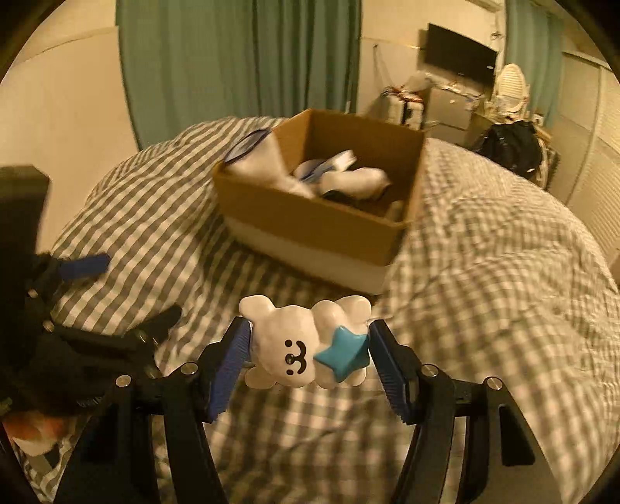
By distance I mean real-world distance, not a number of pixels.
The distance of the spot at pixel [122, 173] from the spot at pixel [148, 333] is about 17.2 inches.
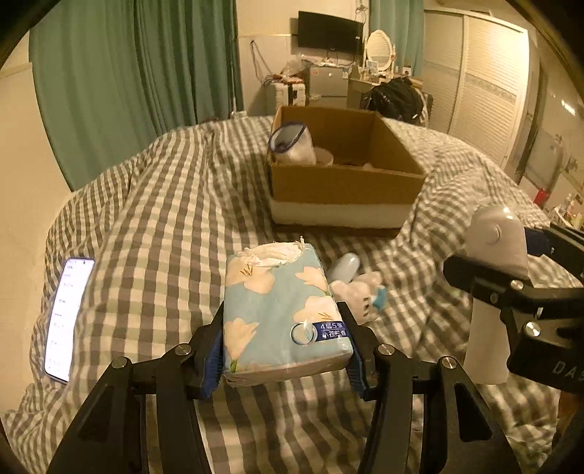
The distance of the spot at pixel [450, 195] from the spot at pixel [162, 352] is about 16.0 inches.
